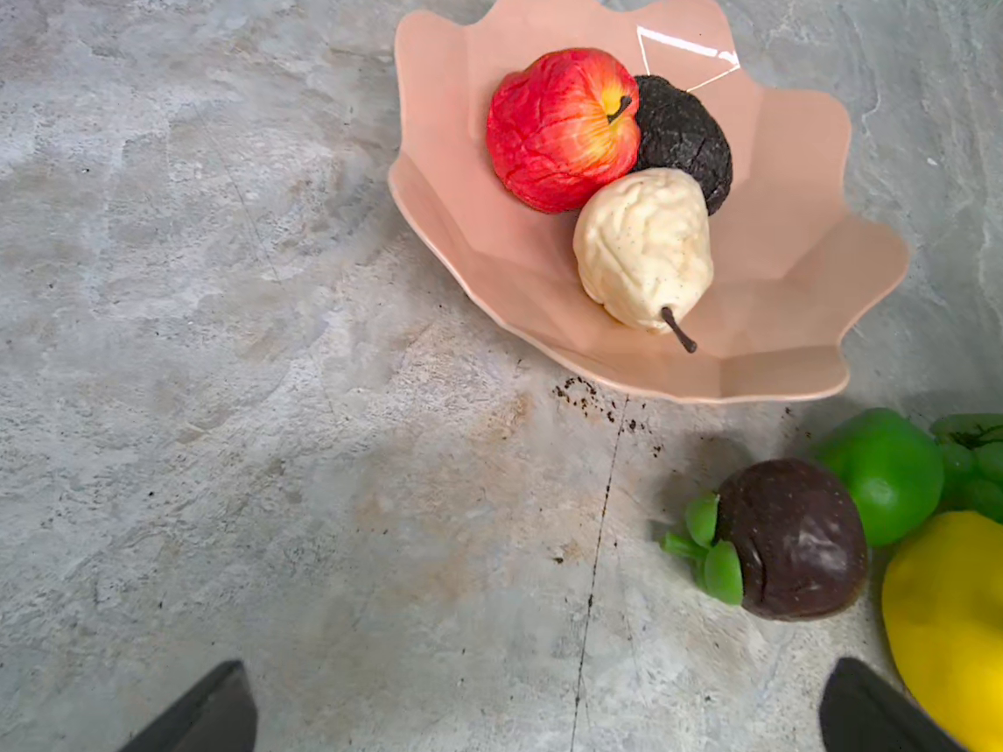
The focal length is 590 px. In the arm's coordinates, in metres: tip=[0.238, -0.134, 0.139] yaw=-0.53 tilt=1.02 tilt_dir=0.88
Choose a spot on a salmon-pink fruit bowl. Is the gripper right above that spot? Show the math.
Salmon-pink fruit bowl: at (791, 262)
Spot straight below the gripper: (434, 708)
Gap right in the image ≈ 0.169 m
Gap up in the image ≈ 0.191 m
Image right, in the arm's axes = (cos(yaw), sin(yaw)) = (cos(-0.53), sin(-0.53)) = (0.863, -0.506)
Image up, in the arm's axes = (-sin(yaw), cos(yaw)) = (0.506, 0.863)
Move = gap right × image right + gap up × image up = 0.169 × (0.863, -0.506) + 0.191 × (0.506, 0.863) = (0.242, 0.079) m
Target = tip + move = (0.238, -0.134) + (0.242, 0.079) = (0.480, -0.055) m
Distance to move = √(0.242² + 0.079²) = 0.255 m
Lined up (within 0.02 m)? 0.255 ≥ 0.02, so no
